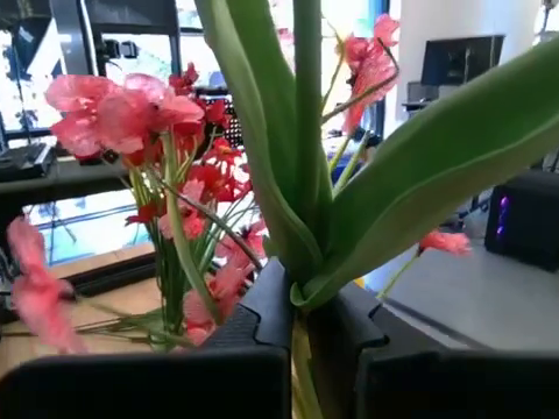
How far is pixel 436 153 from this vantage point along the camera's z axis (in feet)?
0.266

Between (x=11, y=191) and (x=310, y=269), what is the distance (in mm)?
1024

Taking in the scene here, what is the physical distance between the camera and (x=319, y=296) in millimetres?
81

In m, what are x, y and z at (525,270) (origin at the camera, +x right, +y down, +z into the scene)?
(1.590, 0.395, 2.474)

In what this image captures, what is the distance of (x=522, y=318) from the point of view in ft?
6.526

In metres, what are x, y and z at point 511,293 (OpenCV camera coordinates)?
(1.348, 0.491, 2.222)

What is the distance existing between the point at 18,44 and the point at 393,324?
3.263 meters

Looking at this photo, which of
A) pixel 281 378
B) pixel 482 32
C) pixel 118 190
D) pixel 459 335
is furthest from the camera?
pixel 482 32

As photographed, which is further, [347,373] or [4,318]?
[4,318]

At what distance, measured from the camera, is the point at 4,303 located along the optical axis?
0.595 m

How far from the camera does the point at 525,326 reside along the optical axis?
1.925 meters

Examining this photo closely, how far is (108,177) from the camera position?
1015 mm

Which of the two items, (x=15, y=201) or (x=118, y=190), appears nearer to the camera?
(x=15, y=201)

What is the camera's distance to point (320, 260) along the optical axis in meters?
0.092

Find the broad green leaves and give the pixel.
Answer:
(393, 200)

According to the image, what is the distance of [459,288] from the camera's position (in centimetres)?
228.9

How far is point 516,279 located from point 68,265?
2.503 meters

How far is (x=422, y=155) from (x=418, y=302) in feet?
7.443
